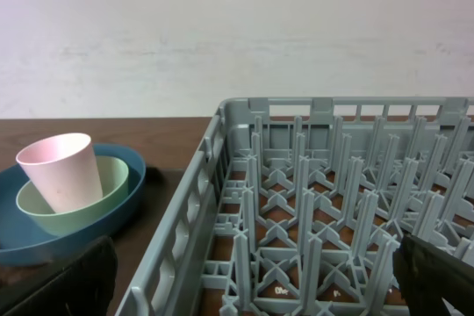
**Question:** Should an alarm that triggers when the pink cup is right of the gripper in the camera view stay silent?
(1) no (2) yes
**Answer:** 2

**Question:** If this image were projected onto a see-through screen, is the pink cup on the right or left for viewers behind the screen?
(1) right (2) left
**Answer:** 1

